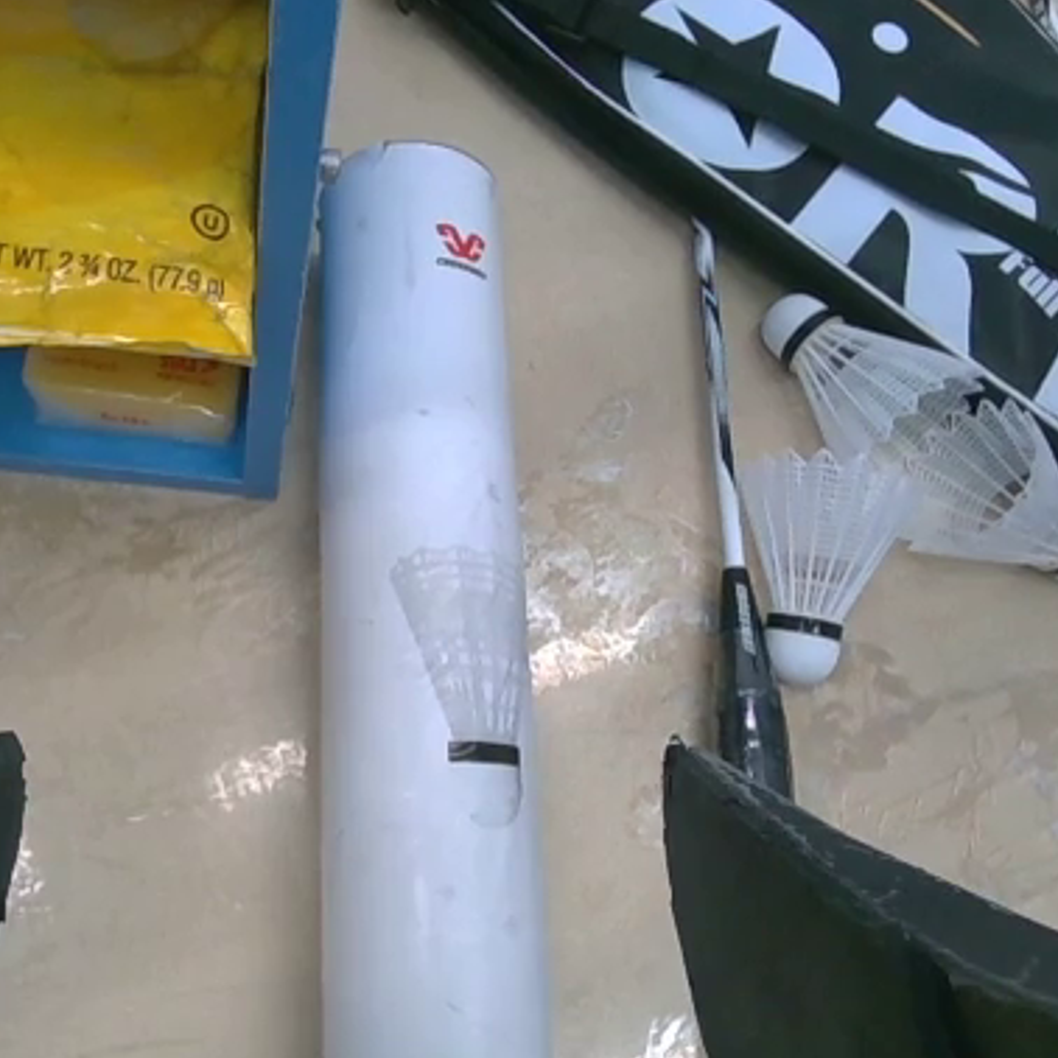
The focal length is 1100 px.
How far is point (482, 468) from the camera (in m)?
0.342
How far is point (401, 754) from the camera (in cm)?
30.8
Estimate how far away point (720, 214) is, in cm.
43.5
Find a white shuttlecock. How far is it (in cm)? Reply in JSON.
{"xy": [1000, 502], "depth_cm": 39.4}
